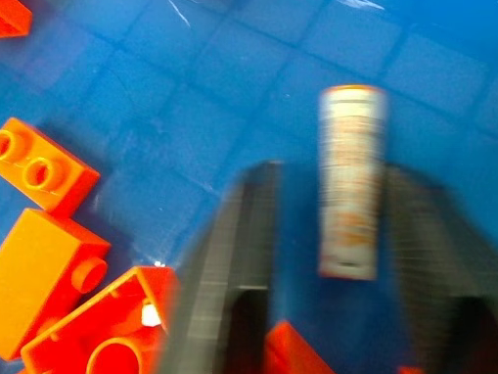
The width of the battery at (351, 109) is 15 mm.
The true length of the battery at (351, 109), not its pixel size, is 51 mm.
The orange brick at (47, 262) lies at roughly 97 mm from the camera.
